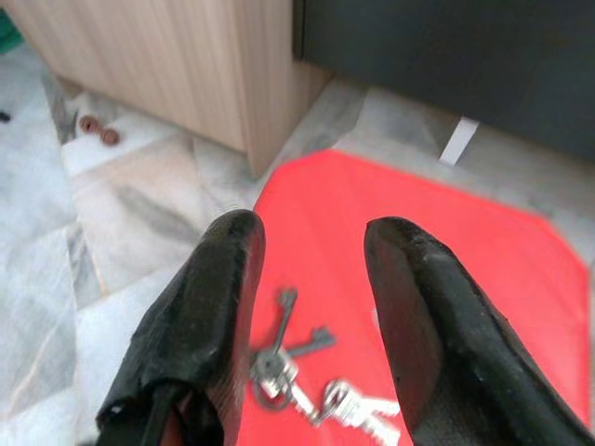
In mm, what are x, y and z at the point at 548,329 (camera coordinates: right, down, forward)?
(183, 83, 265)

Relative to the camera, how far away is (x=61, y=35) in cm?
77.4

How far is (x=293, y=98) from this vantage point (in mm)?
851

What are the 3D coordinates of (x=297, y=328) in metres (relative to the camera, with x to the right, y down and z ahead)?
(0.002, 0.080, 0.261)

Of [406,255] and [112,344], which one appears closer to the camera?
[406,255]

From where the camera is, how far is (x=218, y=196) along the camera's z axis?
2.797 ft

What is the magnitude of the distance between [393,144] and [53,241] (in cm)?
81.3

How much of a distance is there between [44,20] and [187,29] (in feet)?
1.295

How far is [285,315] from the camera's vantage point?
0.263 m

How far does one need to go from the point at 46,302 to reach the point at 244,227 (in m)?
0.814

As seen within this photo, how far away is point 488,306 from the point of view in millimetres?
62

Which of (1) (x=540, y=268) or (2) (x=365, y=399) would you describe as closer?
(2) (x=365, y=399)

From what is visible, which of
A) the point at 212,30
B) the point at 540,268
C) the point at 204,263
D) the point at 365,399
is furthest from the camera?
the point at 212,30

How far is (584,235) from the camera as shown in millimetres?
823

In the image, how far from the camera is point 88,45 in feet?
2.470

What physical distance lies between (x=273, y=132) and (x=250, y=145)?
0.096 m

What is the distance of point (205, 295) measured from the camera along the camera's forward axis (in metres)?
0.061

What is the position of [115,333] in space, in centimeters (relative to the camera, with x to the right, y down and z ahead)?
(-33.5, 22.2, 69.6)

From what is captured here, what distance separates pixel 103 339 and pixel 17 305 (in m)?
0.194

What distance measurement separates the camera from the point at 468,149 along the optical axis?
94.1cm

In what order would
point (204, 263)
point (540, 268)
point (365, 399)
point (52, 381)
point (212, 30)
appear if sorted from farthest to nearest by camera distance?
point (52, 381) > point (212, 30) > point (540, 268) > point (365, 399) > point (204, 263)

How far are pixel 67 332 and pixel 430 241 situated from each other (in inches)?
31.31
